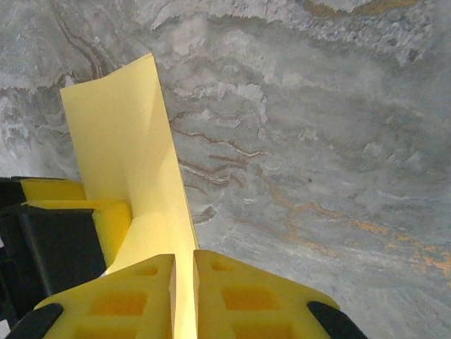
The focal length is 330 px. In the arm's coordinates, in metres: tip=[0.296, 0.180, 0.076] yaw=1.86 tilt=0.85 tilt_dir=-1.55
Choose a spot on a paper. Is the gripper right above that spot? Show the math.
Paper: pixel (115, 113)
Going straight down, the gripper lands at: (296, 203)
Offset right in the picture ≈ -0.128 m
Offset up in the picture ≈ 0.025 m
Picture right, in the arm's axes = (cos(yaw), sin(yaw)) = (cos(1.86), sin(1.86)) = (-0.285, 0.958)
Picture up, in the arm's axes = (-sin(yaw), cos(yaw)) = (-0.958, -0.285)
Move = offset right × picture right + offset up × picture up = -0.128 × (-0.285, 0.958) + 0.025 × (-0.958, -0.285) = (0.013, -0.130) m
Goal = tip + move = (0.296, 0.180) + (0.013, -0.130) = (0.309, 0.050) m
Length of the move = √(0.013² + (-0.130)²) = 0.131 m
Lined up (within 0.02 m)? 0.131 ≥ 0.02, so no
